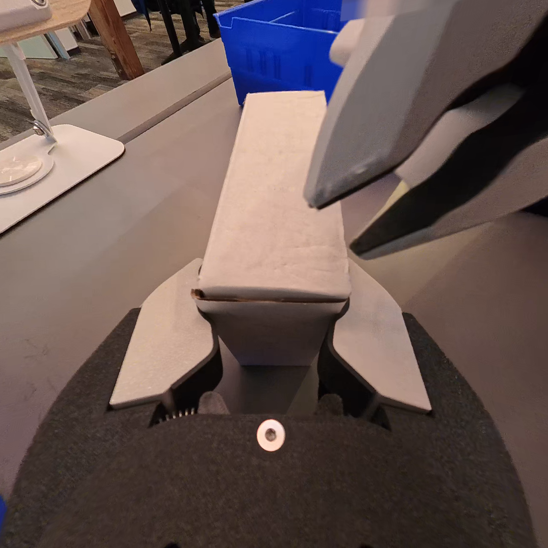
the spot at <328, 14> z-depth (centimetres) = 38
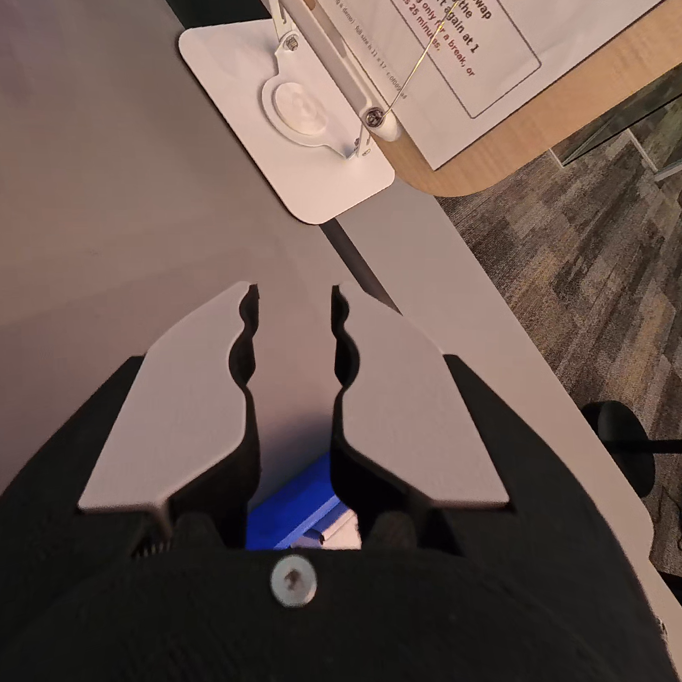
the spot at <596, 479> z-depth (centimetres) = 51
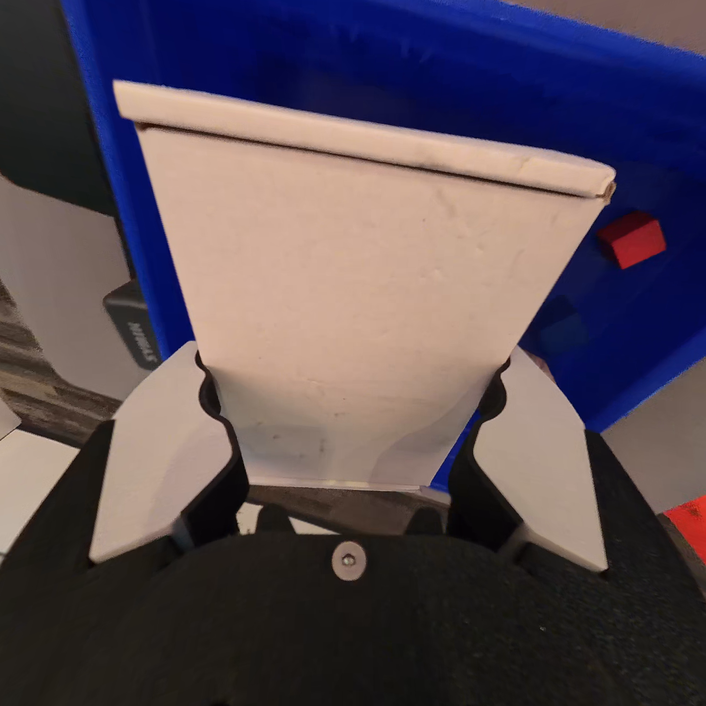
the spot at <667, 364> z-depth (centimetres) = 17
